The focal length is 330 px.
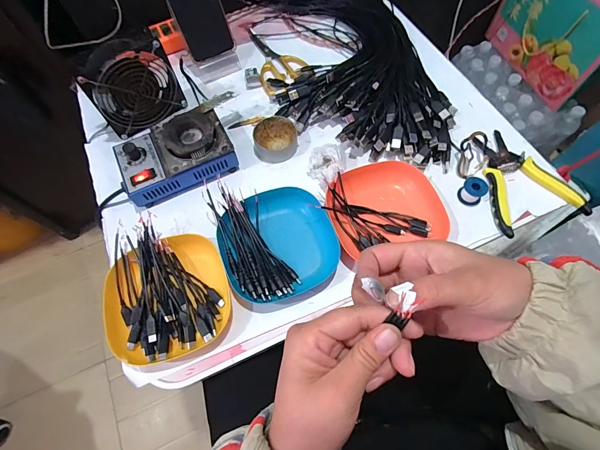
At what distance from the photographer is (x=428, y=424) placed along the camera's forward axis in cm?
37.5

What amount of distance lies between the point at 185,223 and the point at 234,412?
0.248 m

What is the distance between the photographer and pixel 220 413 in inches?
16.05

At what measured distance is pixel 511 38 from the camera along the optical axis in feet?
2.939

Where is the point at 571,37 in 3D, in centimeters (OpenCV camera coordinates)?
(61.7, -42.5, 75.5)

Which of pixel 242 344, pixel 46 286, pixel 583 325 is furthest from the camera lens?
pixel 46 286

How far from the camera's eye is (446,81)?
54.6 cm

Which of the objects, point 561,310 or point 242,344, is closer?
point 561,310

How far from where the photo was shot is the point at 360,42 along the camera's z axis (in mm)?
566

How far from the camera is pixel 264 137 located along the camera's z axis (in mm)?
494

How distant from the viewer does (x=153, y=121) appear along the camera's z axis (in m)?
0.524

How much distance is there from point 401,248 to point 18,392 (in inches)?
41.62

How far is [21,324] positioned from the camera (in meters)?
0.896

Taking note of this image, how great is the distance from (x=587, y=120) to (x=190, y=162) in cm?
102.5

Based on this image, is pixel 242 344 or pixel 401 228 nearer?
pixel 242 344

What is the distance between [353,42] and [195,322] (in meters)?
0.509

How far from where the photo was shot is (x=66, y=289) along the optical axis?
0.973 m

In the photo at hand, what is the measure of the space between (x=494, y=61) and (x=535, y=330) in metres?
0.973

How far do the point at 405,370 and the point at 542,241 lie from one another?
450 millimetres

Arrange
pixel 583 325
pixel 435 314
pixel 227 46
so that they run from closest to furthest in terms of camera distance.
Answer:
pixel 583 325
pixel 435 314
pixel 227 46

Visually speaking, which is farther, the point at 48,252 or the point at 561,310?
the point at 48,252

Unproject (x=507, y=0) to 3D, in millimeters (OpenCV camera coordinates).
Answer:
(545, -589, 872)

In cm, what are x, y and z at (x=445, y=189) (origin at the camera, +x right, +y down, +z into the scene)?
(20.0, -4.9, 45.8)
